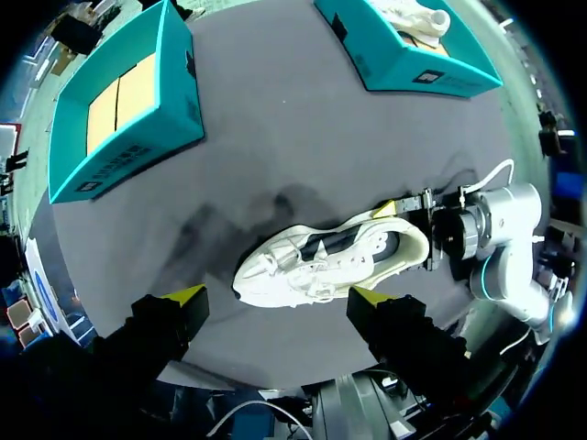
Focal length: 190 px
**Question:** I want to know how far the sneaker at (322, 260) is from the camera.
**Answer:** The sneaker at (322, 260) sits about 23.6 centimeters away.

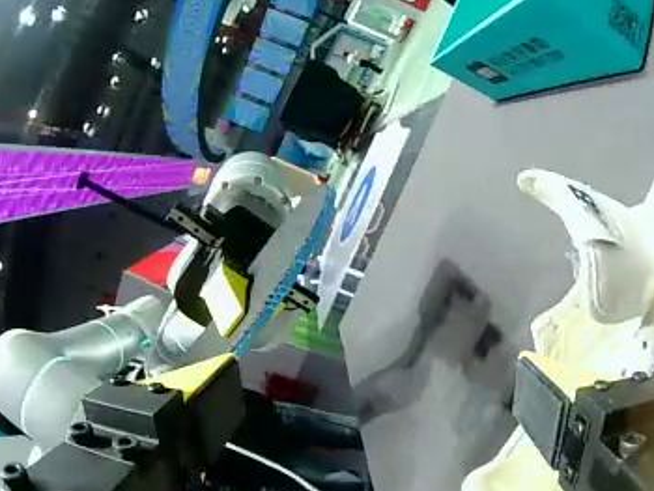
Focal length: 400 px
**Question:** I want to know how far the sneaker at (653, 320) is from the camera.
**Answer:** The sneaker at (653, 320) sits about 13.0 centimeters away.

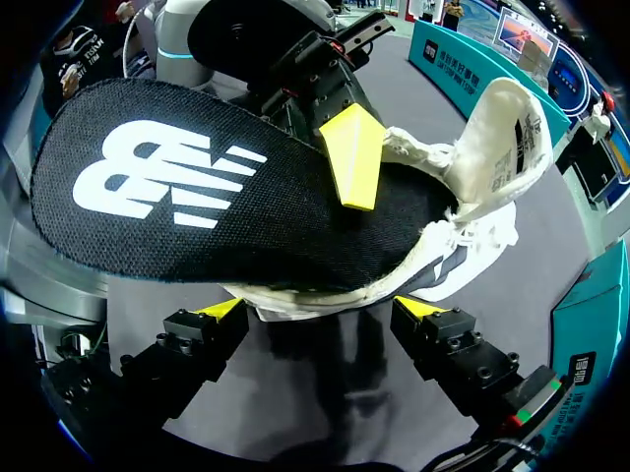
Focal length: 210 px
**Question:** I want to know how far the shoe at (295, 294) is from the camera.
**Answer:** The shoe at (295, 294) sits about 9.8 centimeters away.

